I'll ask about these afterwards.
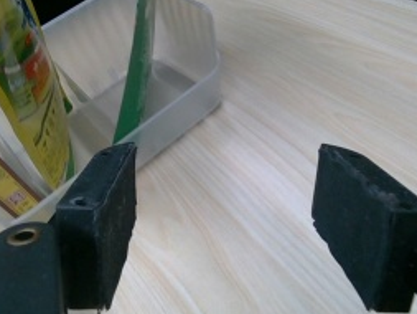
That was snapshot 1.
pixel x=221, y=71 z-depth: 0.38 metres
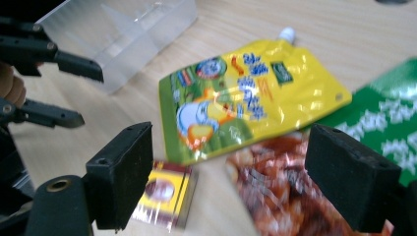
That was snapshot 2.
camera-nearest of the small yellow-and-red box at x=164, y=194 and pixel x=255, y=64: The small yellow-and-red box at x=164, y=194
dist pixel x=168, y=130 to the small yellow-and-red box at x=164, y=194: 0.08 metres
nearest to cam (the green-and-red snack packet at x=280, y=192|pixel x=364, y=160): Pixel x=364, y=160
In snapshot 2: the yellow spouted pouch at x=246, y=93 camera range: 0.25 metres
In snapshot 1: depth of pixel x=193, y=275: 0.25 metres
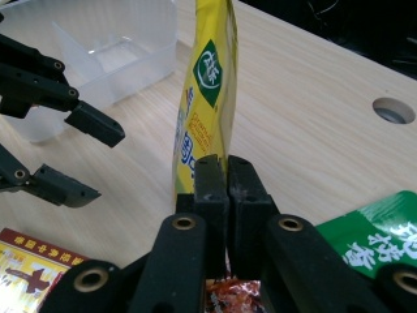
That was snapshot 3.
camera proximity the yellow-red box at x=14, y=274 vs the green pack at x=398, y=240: The yellow-red box
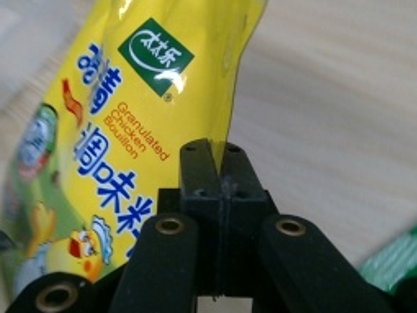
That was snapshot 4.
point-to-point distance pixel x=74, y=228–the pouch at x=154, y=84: 0.06 metres
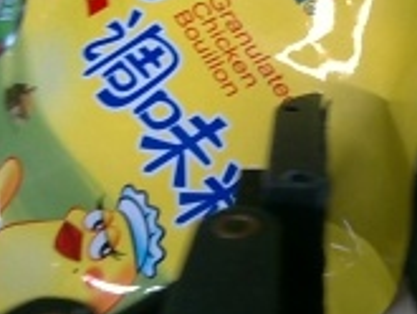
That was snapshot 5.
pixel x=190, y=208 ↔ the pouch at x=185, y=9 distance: 0.04 metres
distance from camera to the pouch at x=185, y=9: 0.12 metres
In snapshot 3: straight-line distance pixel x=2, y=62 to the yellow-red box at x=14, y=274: 0.15 metres
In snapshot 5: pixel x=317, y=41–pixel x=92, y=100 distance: 0.05 metres
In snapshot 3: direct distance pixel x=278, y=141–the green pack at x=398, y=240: 0.14 metres
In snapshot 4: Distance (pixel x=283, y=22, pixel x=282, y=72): 0.05 metres
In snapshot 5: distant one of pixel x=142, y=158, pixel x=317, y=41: Pixel x=142, y=158
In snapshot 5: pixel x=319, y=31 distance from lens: 0.09 metres
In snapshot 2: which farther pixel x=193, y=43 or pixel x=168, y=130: Pixel x=193, y=43
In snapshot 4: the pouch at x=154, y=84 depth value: 0.12 metres
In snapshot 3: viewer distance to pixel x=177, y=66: 0.41 metres
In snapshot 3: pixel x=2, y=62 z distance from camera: 0.18 metres
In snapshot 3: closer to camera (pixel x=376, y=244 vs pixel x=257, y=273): Pixel x=257, y=273
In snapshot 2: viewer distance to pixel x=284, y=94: 0.24 metres
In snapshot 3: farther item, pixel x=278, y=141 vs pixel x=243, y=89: Pixel x=243, y=89
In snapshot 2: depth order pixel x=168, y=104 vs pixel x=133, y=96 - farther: Pixel x=133, y=96
